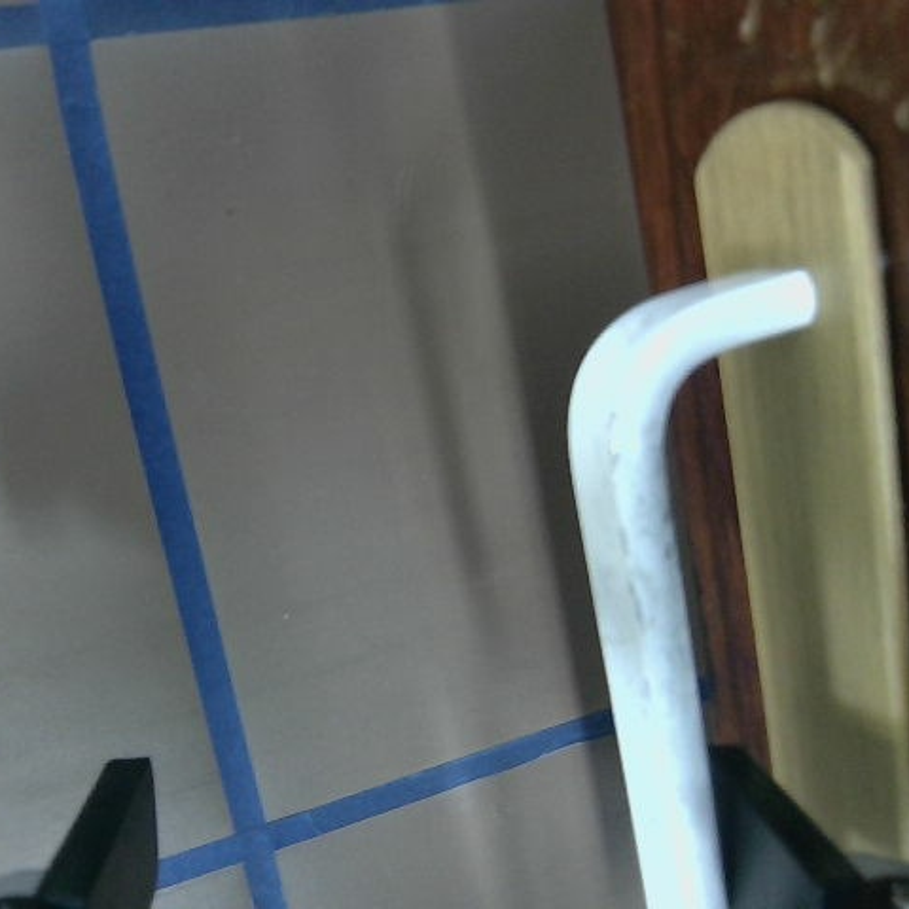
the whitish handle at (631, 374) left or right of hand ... right
